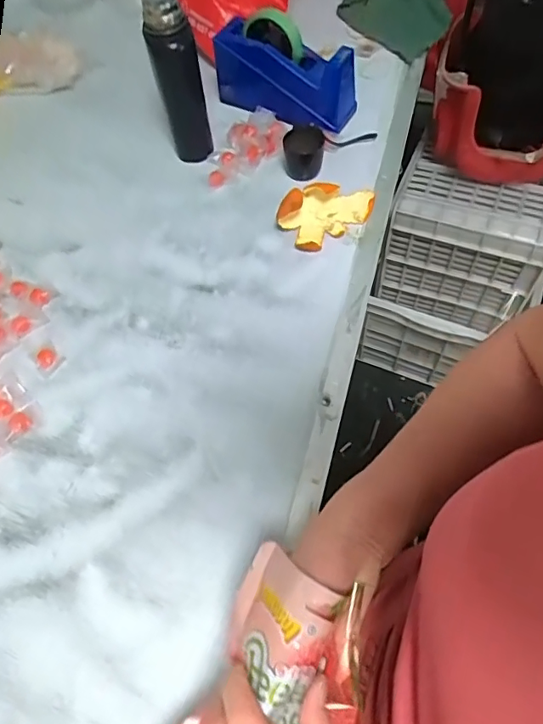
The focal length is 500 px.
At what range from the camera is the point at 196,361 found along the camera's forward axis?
54.5cm

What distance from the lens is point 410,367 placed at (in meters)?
1.176

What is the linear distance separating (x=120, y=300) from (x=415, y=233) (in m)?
0.519

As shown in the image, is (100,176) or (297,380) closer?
(297,380)

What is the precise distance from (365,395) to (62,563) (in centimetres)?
81.0

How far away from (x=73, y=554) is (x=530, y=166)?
2.633ft

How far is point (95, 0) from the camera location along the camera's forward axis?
0.873 meters

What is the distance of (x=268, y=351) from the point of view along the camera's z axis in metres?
0.548

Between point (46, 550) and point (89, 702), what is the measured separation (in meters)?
0.130

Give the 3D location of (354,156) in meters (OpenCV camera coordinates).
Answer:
(0.115, -0.284, 0.680)

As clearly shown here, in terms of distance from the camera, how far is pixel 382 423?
1149 mm

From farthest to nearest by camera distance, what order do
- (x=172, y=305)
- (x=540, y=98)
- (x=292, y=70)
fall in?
(x=540, y=98), (x=292, y=70), (x=172, y=305)

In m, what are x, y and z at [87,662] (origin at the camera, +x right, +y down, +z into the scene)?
(-0.154, 0.250, 0.415)

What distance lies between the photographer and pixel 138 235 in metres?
0.651

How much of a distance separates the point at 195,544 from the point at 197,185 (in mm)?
469

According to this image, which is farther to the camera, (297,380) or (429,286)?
(429,286)

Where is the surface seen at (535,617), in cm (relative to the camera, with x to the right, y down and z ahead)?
(11.1, 10.7, 21.2)

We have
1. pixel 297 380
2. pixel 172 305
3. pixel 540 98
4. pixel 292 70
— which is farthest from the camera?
pixel 540 98

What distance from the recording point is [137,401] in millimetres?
521

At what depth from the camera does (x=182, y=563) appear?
44.5cm

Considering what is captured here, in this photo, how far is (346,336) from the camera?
552 mm

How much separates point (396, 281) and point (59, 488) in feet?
2.401

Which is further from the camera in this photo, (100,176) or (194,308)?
(100,176)
